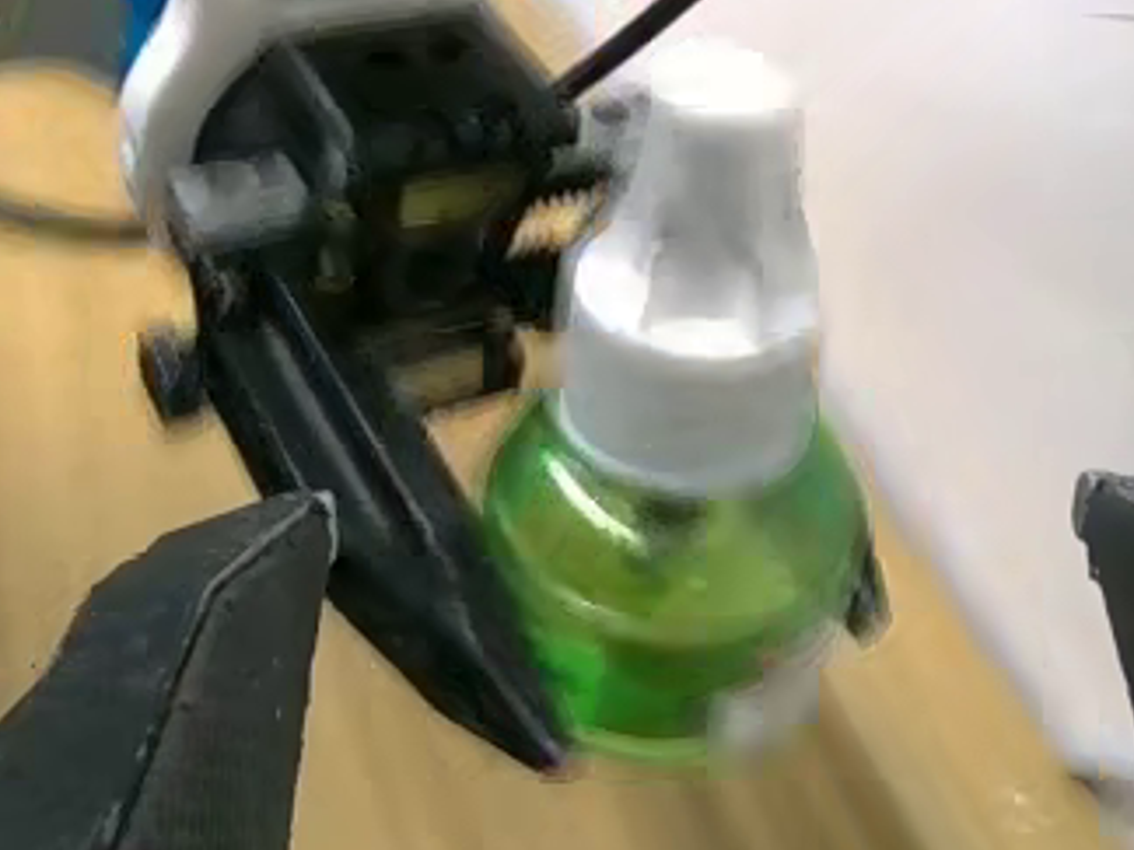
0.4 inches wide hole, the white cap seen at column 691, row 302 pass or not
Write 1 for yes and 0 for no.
0
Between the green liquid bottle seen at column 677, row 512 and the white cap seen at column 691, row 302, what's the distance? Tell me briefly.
Close to 1.1 inches.
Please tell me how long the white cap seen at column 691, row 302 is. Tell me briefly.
It's about 2.0 inches long.
